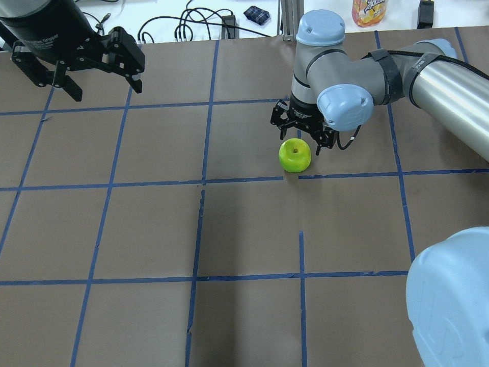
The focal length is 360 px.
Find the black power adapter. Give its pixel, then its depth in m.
(230, 26), 1.179 m
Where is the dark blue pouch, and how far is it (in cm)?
(260, 16), 121.0 cm
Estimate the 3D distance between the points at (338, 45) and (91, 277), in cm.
72.3
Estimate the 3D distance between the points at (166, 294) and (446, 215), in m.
0.66
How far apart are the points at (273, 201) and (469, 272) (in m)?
0.66
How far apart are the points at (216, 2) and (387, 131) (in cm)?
81.4
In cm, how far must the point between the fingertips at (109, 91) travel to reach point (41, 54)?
12.7
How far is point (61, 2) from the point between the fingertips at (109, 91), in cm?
16.7
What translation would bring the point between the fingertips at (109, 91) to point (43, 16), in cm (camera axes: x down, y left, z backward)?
-3.6, -1.5, 16.4
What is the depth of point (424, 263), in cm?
25.9
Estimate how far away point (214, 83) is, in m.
1.03
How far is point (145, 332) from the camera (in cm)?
75.2
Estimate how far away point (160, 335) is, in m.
0.75
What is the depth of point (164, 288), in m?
0.79
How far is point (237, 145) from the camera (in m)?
0.94
